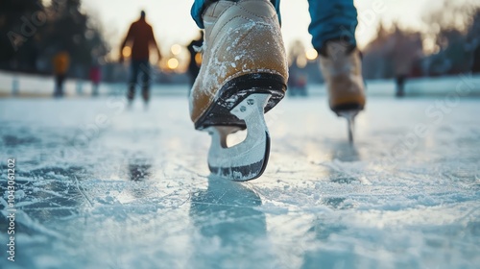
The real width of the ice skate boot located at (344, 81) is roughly 0.08 m.
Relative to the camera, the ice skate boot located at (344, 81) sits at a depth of 1.25 m.
